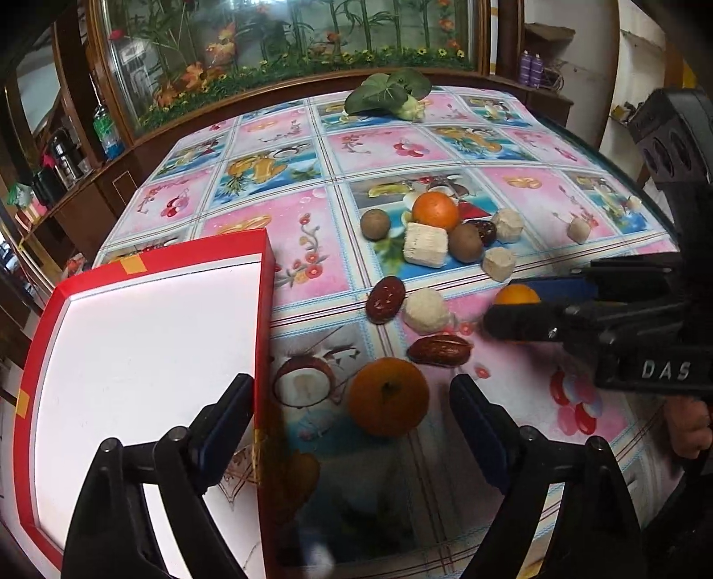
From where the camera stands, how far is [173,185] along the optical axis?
30.4 centimetres

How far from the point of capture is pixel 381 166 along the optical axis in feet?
0.860

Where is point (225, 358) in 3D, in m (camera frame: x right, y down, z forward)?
(-0.073, 0.033, 0.142)

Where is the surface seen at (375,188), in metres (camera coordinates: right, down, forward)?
(0.020, -0.103, 0.236)

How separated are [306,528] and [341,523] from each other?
0.65 inches

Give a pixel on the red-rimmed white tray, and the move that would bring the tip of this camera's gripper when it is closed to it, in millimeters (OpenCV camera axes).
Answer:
(134, 330), offset (-162, -13, 25)

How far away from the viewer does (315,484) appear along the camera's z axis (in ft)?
0.349

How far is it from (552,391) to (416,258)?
116 millimetres

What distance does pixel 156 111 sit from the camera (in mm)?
791

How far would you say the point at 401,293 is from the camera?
15.0 centimetres

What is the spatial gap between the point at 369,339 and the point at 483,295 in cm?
7.8

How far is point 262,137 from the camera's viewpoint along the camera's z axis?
36.4 cm

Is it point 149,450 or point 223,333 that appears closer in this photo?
point 149,450

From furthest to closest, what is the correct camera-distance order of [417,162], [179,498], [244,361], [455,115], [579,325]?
1. [455,115]
2. [417,162]
3. [244,361]
4. [579,325]
5. [179,498]

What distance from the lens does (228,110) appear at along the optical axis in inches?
34.68

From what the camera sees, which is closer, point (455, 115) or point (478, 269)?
point (478, 269)

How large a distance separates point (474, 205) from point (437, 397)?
0.171 meters

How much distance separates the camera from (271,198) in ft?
0.799
